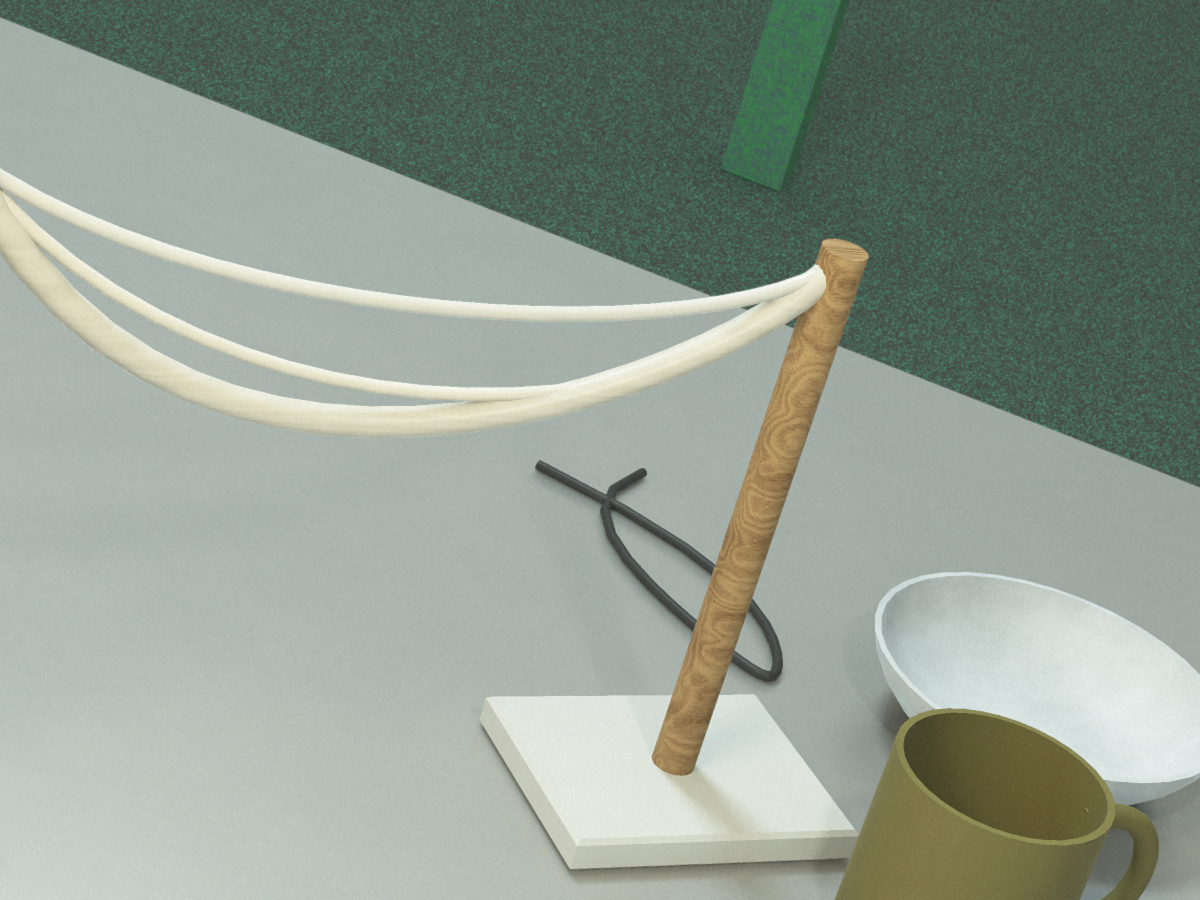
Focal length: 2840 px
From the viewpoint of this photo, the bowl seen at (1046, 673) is 1.33 metres away.
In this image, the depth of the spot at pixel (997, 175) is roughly 4.38 metres.
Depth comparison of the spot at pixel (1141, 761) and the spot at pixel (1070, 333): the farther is the spot at pixel (1070, 333).
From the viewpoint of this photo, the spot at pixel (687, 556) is 1.36 metres away.
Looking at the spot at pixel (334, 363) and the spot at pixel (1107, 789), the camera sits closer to the spot at pixel (1107, 789).
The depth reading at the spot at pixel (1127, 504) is 1.55 metres.
